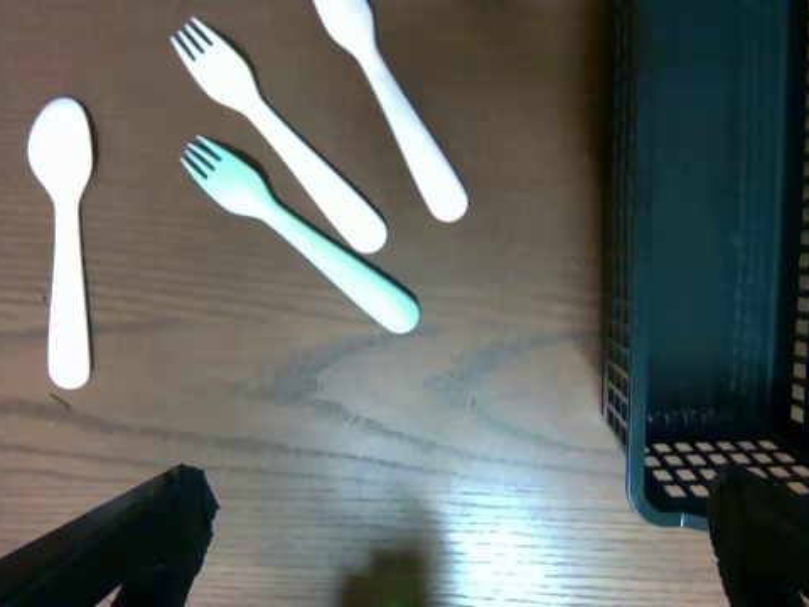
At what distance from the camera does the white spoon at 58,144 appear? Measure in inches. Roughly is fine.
Roughly 12 inches.
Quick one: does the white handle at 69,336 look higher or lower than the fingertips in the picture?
The white handle at 69,336 is higher in the picture.
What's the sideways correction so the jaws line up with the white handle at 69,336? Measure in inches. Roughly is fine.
It's 9 inches to the left.
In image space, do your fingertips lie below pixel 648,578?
No.
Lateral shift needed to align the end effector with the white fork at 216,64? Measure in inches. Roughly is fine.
Looks like 5 inches to the left.
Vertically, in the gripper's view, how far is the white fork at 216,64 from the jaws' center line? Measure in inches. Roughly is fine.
You need 2 inches up.
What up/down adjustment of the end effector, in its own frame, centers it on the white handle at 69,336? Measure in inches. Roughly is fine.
Go 3 inches down.
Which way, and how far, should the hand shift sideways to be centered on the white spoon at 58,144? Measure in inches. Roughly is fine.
Close to 9 inches to the left.
